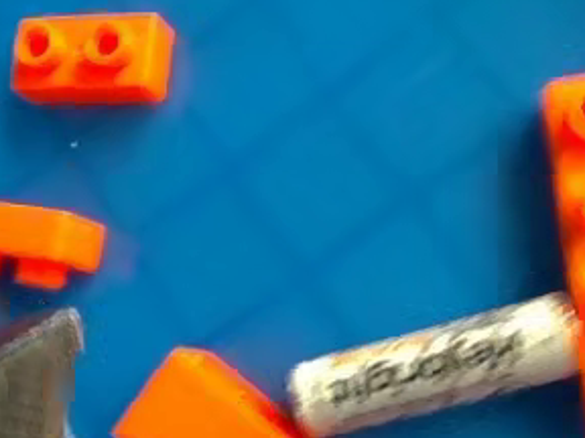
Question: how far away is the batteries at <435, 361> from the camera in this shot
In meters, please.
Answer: 0.125 meters

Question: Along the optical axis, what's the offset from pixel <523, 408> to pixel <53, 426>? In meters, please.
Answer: -0.040 meters

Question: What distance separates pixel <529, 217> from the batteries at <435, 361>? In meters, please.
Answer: 0.032 meters

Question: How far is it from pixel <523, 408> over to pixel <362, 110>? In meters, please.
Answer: 0.061 meters

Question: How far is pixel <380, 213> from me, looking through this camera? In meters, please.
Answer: 0.147 meters

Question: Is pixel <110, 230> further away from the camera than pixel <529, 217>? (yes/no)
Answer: Yes

